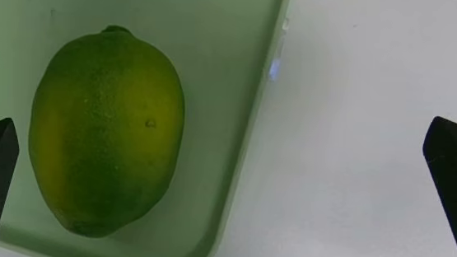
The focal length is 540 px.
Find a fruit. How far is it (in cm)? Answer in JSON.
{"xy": [106, 129], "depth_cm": 19.4}
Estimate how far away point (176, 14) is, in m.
0.252
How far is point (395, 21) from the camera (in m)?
0.243
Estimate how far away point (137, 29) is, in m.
0.254
